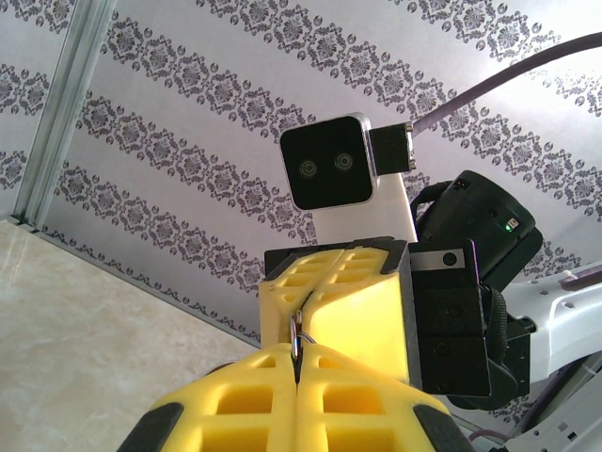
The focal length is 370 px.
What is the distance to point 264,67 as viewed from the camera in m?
0.593

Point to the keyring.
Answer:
(295, 341)

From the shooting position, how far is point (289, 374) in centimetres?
7.5

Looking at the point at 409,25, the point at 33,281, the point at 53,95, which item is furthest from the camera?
the point at 53,95

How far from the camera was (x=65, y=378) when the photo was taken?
39.7 cm

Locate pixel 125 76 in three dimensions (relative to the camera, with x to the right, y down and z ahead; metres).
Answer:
(-0.283, -0.255, 0.615)

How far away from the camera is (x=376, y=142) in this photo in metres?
0.176

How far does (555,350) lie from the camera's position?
264 mm

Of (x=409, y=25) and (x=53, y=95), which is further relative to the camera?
(x=53, y=95)

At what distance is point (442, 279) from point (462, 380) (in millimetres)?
44

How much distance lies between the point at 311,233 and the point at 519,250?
1.414 ft

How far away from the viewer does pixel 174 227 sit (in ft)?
2.204

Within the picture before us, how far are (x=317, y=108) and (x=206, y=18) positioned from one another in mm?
226

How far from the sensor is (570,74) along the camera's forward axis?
558 mm

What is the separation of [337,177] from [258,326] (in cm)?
57.5

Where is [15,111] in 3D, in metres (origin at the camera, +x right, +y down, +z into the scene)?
(-0.426, -0.179, 0.558)

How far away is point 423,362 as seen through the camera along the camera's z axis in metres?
0.159
